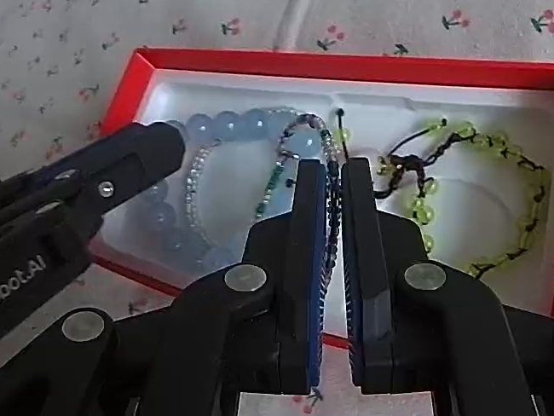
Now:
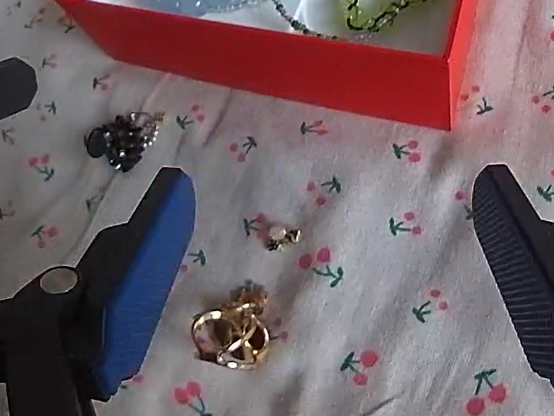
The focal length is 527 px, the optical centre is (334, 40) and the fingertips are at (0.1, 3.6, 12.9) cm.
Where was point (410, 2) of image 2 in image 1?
[495, 264]
